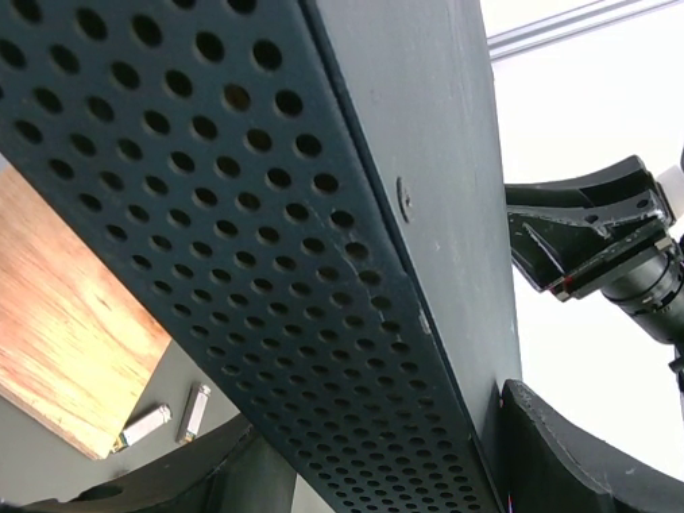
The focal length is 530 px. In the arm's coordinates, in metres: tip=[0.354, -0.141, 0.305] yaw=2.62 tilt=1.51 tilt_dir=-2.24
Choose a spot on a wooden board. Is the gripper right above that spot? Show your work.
Wooden board: pixel (54, 334)
Where the gripper would land: (398, 392)
Gap right in the picture ≈ 0.055 m (measured parallel to the ground, though from here the point appears left of the landing spot)
Gap up in the picture ≈ 0.113 m
Picture right, in the arm's axes = (cos(yaw), sin(yaw)) = (cos(2.62), sin(2.62)) = (-0.867, 0.498)
Picture up, in the arm's axes = (-sin(yaw), cos(yaw)) = (-0.498, -0.867)
Move = gap right × picture right + gap up × picture up = 0.055 × (-0.867, 0.498) + 0.113 × (-0.498, -0.867) = (-0.104, -0.071) m
Target = tip + move = (0.354, -0.141) + (-0.104, -0.071) = (0.250, -0.212) m
Length of the move = √((-0.104)² + (-0.071)²) = 0.126 m
Lined up (within 0.02 m)? 0.126 ≥ 0.02, so no
